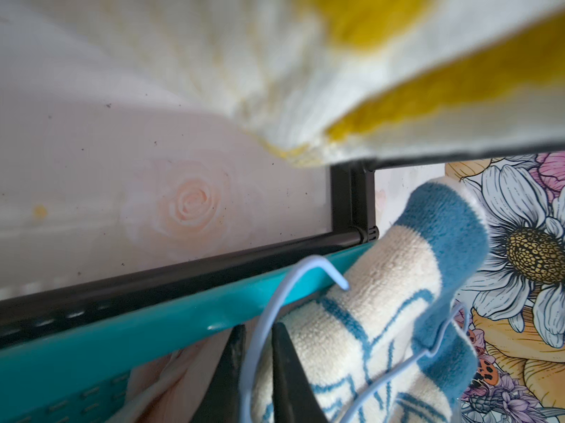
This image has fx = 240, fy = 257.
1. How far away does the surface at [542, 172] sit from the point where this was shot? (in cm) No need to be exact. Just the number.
49
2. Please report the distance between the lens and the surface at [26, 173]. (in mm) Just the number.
113
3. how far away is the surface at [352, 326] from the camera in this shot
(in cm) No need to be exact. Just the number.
11
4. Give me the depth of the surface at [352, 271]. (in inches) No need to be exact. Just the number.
5
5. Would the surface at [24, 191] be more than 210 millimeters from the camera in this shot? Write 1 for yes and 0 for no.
0
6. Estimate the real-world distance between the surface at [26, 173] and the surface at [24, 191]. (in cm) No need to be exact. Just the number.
1
